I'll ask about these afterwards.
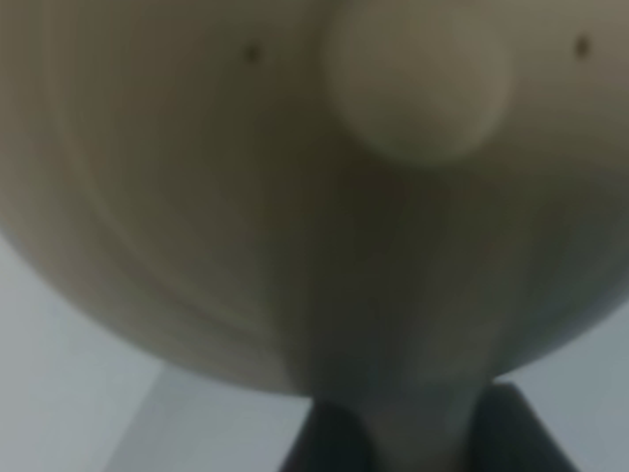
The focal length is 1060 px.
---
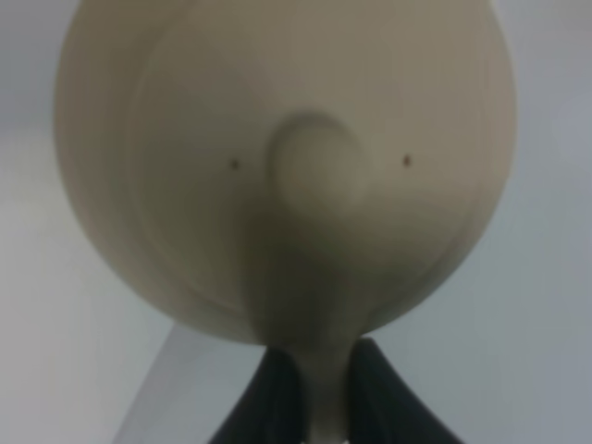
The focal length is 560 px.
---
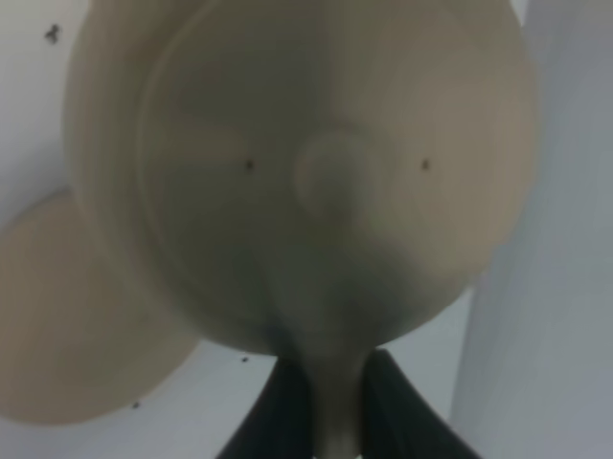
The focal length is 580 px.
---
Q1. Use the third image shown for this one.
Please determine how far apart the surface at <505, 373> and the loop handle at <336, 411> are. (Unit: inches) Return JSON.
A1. {"estimate_in": 16}

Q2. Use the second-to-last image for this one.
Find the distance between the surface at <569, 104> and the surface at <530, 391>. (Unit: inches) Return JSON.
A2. {"estimate_in": 4}

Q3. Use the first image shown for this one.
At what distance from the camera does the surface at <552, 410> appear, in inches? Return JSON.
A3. {"estimate_in": 17}

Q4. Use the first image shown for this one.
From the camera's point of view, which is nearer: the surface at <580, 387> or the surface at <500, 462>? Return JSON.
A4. {"estimate": "surface at <500, 462>"}

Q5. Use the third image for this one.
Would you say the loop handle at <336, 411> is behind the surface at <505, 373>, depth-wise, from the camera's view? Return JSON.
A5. {"estimate": false}

